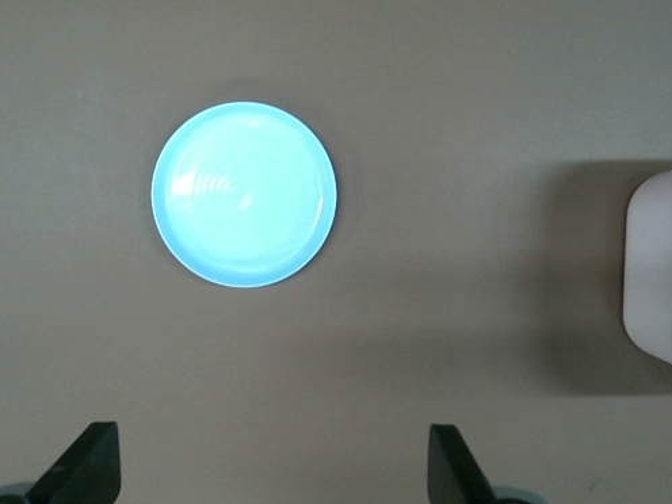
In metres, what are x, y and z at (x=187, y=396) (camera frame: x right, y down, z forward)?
(-0.158, 0.153, 0.548)

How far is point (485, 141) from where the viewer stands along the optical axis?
563 millimetres

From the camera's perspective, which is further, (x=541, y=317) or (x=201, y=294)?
(x=541, y=317)

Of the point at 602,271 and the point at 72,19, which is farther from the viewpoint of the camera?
the point at 602,271

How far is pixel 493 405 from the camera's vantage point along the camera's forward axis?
0.582 metres

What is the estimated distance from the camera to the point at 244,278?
53.5 centimetres

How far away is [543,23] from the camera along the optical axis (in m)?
0.563

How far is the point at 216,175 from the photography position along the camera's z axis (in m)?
0.530

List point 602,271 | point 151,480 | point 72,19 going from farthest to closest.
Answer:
point 602,271 → point 151,480 → point 72,19

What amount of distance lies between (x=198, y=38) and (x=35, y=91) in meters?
0.173

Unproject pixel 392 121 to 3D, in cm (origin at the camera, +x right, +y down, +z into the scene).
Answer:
(5.8, -13.6, 55.2)

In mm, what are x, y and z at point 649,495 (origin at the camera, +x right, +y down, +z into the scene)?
(353, 275, 607)

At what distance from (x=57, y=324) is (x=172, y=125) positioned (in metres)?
0.240

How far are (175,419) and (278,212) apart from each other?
9.69 inches

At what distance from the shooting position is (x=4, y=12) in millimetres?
506

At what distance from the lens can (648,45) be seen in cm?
57.5

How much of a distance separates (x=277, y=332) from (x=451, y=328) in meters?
0.188

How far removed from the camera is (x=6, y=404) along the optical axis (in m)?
0.529

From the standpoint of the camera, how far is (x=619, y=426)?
23.56 inches

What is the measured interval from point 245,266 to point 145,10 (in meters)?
0.279

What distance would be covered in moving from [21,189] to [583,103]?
59.5 centimetres

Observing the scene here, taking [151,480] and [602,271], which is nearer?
[151,480]

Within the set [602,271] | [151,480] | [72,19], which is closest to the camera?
[72,19]
